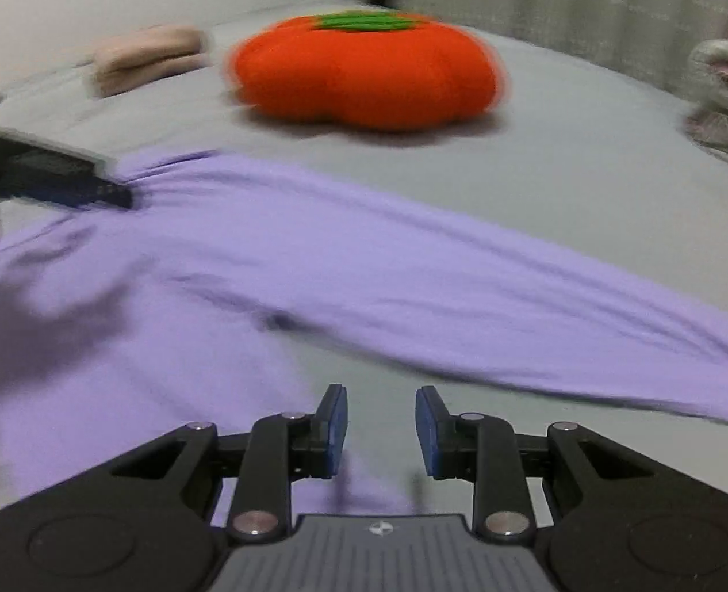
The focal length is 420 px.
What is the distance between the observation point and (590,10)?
156.9 cm

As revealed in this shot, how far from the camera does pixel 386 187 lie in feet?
1.198

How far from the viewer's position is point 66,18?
1.140m

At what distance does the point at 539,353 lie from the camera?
0.234 meters

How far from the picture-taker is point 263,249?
290 millimetres

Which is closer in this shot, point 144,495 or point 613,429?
point 144,495

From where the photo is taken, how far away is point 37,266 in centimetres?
26.4

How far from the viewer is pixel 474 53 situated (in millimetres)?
447

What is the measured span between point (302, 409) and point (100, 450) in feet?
0.354

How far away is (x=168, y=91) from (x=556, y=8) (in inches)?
79.74

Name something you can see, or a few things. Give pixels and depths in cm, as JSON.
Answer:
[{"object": "orange cushion", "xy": [367, 69], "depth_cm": 40.0}, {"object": "bed", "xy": [580, 167], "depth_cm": 43.0}, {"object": "purple garment", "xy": [379, 265], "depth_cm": 28.4}]

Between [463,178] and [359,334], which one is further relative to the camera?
[463,178]

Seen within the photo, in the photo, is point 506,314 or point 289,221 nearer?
point 506,314

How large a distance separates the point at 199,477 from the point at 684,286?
0.373 metres

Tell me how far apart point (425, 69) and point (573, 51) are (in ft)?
6.426

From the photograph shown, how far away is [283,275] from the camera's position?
0.887 feet

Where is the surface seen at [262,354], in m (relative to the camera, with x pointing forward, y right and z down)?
(0.226, -0.055, 0.031)

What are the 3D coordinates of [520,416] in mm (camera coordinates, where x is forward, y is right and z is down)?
(207, 81, 63)
